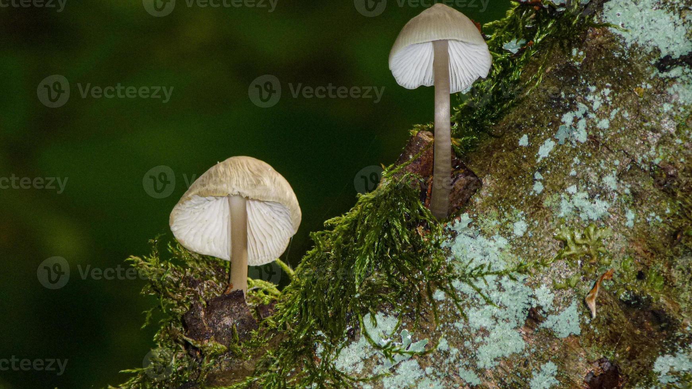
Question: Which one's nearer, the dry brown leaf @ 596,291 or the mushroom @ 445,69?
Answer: the dry brown leaf

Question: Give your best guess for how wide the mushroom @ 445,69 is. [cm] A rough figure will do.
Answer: 3 centimetres

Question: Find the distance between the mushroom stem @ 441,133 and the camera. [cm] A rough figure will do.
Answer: 15 centimetres

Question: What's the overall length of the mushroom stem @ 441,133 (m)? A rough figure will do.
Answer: 0.05 metres

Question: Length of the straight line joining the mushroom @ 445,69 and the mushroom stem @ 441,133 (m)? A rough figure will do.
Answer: 0.03 metres

